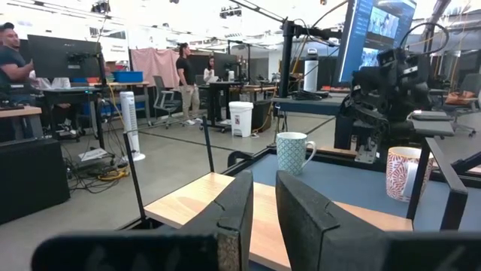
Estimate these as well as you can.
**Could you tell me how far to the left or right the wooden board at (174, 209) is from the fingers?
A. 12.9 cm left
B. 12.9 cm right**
A

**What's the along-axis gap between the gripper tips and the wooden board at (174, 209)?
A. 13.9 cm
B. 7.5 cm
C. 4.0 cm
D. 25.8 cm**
D

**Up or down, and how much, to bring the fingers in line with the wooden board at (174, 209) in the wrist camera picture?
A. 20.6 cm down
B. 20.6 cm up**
A

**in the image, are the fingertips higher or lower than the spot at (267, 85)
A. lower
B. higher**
A

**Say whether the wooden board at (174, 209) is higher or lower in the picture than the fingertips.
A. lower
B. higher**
A

